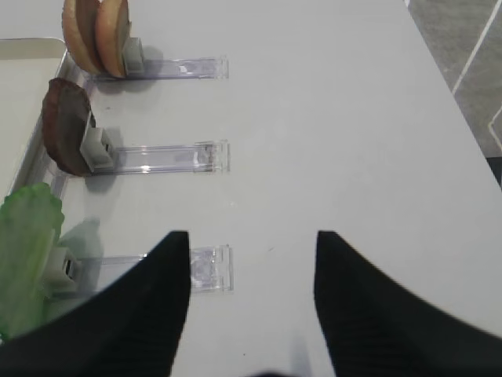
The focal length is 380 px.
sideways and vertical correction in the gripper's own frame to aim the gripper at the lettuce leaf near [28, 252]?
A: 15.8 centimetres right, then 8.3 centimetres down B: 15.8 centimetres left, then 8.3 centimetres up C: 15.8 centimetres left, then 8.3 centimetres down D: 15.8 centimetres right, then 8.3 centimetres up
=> C: 15.8 centimetres left, then 8.3 centimetres down
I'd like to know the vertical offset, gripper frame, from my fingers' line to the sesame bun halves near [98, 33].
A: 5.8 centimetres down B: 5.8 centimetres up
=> B: 5.8 centimetres up
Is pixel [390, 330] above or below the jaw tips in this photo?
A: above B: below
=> B: below
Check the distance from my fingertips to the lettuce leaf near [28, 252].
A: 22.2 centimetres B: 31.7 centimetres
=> A: 22.2 centimetres
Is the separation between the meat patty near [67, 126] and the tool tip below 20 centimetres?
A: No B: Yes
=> A: No
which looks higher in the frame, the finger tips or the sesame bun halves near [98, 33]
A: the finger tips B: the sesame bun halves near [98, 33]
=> B: the sesame bun halves near [98, 33]
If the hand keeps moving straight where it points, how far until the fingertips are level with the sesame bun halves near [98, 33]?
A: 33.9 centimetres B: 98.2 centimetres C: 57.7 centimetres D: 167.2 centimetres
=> A: 33.9 centimetres
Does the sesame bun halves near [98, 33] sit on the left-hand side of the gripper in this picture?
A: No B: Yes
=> B: Yes
